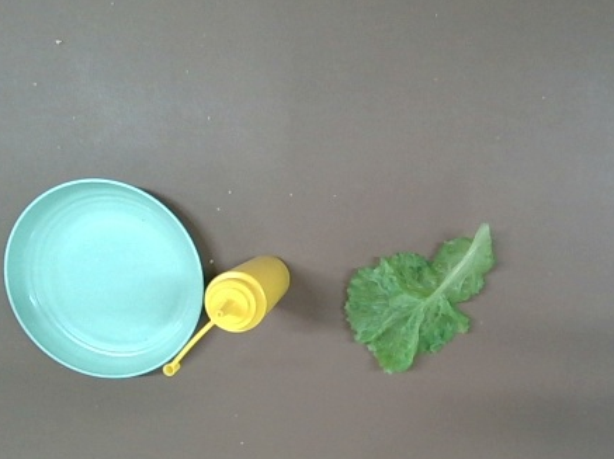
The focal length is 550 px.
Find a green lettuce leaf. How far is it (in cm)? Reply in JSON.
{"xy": [401, 312], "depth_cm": 54.1}
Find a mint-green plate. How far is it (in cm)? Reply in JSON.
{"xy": [101, 264], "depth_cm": 54.9}
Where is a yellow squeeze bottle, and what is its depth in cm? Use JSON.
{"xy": [239, 298], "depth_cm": 40.3}
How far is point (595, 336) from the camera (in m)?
0.559
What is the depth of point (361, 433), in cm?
58.6
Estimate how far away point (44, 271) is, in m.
0.547
